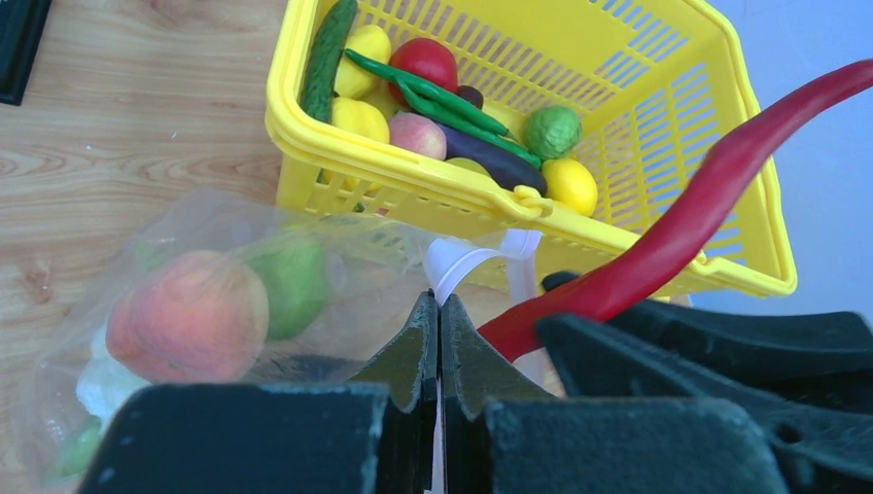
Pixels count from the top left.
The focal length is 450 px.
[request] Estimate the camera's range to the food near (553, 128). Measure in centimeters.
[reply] Approximately 56.3 cm
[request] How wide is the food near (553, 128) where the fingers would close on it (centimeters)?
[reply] Approximately 7.2 cm
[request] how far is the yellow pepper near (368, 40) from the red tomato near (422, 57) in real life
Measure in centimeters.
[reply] Approximately 5.9 cm
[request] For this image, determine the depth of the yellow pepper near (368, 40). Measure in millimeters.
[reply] Approximately 460 mm
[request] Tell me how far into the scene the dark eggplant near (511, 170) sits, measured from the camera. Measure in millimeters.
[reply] Approximately 525 mm
